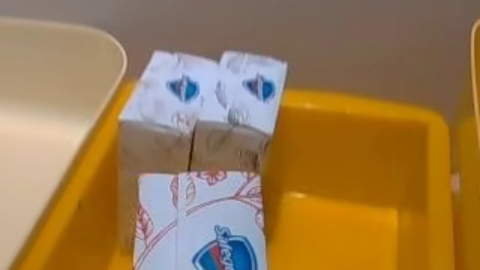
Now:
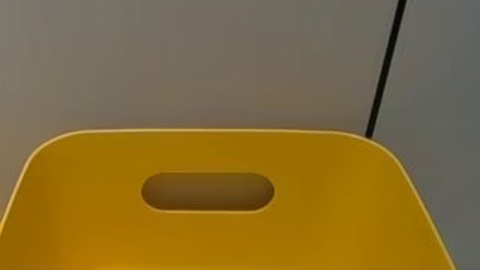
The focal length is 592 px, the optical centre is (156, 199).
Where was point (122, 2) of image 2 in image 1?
out of view
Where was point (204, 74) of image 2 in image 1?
out of view
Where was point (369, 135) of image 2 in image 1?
out of view
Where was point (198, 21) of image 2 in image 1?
out of view
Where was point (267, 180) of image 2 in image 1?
out of view
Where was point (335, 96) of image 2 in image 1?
out of view
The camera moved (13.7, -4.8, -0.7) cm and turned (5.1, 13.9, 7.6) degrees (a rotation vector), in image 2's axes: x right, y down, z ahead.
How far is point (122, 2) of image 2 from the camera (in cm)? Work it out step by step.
Match in image 1: out of view, so can't triangulate
Depth by eye ≈ 29.5 cm
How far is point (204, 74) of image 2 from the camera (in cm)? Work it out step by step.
Match in image 1: out of view, so can't triangulate
Depth by eye ≈ 31.9 cm
